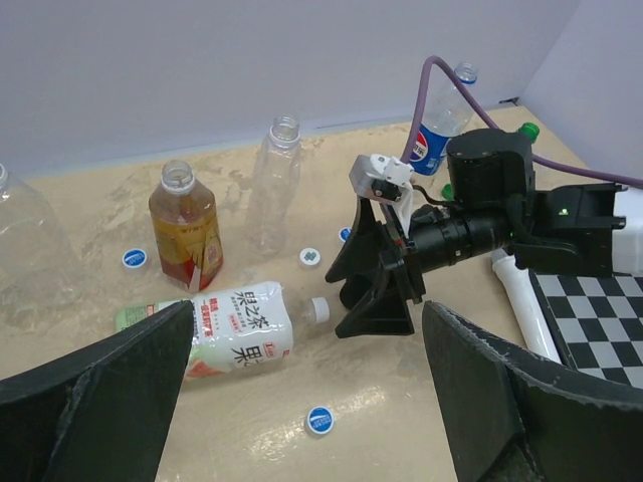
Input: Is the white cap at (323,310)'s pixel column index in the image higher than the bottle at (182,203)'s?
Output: Yes.
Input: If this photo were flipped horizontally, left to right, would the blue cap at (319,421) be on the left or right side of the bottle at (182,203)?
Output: Left.
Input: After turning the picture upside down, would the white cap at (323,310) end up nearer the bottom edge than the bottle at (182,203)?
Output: No.
